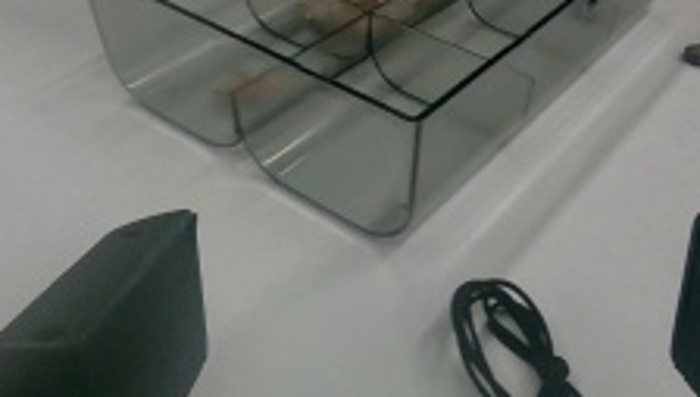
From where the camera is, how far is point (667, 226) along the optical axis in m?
0.19

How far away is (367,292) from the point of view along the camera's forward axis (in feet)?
0.57

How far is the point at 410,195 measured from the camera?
6.56 inches

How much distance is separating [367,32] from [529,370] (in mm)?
122

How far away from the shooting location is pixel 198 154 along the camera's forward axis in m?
0.22

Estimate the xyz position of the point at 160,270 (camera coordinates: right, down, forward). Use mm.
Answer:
(-25, 10, 91)

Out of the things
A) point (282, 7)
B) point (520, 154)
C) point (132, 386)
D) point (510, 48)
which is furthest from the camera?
point (282, 7)

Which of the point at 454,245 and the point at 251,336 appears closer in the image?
the point at 251,336

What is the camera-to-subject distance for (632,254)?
0.18 m

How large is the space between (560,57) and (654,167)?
46 millimetres

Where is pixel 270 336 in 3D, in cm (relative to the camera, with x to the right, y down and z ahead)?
(-1.9, 3.3, 16.4)

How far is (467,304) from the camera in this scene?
0.17 meters

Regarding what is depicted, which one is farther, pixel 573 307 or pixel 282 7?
pixel 282 7

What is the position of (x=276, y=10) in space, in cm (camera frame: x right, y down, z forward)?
(-2.6, -6.7, 25.6)

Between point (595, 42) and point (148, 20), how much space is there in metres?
0.15

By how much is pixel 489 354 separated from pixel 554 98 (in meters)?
0.11

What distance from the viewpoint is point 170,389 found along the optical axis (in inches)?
3.64

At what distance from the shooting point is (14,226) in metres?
0.19

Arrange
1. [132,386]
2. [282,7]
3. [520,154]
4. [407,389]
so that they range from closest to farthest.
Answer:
1. [132,386]
2. [407,389]
3. [520,154]
4. [282,7]

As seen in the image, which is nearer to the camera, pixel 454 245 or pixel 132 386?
pixel 132 386

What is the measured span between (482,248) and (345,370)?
0.05 meters

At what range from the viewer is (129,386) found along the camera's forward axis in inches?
3.18

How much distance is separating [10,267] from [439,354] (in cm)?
11.3
